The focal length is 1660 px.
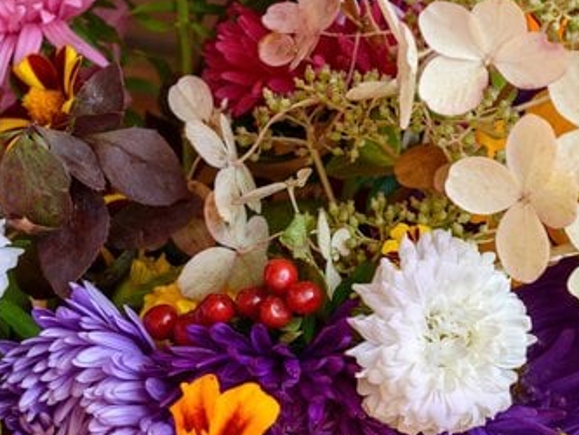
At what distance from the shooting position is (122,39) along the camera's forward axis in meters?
0.69

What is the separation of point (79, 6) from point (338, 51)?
0.10 metres

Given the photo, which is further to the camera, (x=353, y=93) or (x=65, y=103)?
(x=65, y=103)

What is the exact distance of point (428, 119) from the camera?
0.54m

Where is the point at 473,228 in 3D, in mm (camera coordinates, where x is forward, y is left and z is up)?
(599, -67, -4)

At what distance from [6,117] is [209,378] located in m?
0.20

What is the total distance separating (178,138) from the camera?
2.14 ft

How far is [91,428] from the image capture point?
53 cm

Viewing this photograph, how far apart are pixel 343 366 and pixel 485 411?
0.16 feet

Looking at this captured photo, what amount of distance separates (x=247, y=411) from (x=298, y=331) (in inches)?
1.4

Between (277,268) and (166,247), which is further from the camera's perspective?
(166,247)

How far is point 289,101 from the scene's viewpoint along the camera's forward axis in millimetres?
545

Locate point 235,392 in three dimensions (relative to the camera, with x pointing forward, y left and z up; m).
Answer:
(0.52, 0.02, -0.05)

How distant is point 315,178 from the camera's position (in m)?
0.65

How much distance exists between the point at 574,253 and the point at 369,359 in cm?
8

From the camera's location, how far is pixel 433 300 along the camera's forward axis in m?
0.51

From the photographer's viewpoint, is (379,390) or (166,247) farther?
(166,247)

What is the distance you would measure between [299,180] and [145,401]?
0.09 metres

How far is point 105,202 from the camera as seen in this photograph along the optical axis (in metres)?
0.58

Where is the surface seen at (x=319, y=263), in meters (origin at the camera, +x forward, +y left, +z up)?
(0.57, -0.01, -0.02)

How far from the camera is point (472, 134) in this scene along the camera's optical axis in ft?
1.78
